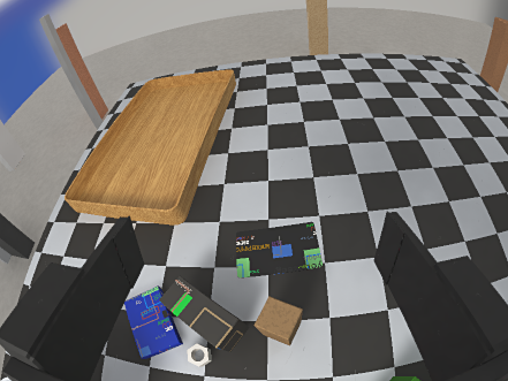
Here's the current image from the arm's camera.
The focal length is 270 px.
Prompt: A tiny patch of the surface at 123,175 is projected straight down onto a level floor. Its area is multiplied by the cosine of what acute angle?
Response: 0 degrees

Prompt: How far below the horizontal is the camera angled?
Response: 51 degrees

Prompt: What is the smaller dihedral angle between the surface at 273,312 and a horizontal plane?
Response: 0 degrees

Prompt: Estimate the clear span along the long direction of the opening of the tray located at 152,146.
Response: 33 cm

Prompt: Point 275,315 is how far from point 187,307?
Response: 7 cm

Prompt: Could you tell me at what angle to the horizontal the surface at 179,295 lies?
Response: 0 degrees

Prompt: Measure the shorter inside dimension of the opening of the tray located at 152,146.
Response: 20 cm

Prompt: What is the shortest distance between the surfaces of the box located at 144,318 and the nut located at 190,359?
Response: 1 cm

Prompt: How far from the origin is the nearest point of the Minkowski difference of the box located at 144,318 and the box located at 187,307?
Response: 1 cm

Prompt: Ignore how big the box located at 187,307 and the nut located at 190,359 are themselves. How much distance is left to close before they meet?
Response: 1 cm

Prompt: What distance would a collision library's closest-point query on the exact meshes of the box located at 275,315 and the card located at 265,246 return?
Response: 4 cm

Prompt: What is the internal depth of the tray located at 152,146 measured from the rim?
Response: 3 cm

